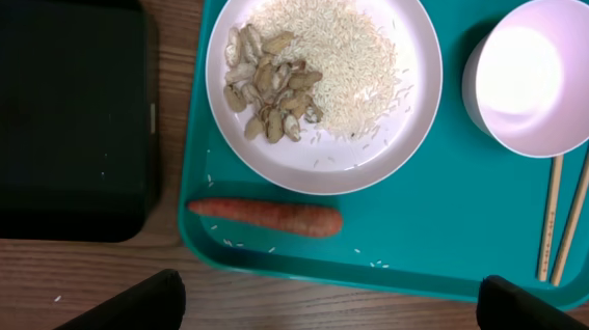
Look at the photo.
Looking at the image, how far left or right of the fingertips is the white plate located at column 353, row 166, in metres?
0.02 metres right.

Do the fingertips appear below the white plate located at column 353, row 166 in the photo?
Yes.

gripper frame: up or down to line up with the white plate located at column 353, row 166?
Down.

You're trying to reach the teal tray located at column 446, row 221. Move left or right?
Right.

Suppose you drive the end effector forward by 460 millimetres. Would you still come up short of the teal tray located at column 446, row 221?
No.

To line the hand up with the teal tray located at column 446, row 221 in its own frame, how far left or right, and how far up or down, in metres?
0.11 metres right, then 0.11 metres down.

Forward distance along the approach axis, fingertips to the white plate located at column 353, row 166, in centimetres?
20 centimetres.

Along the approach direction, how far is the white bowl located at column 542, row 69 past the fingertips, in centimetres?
23 centimetres.

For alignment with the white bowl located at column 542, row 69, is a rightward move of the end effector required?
Yes.

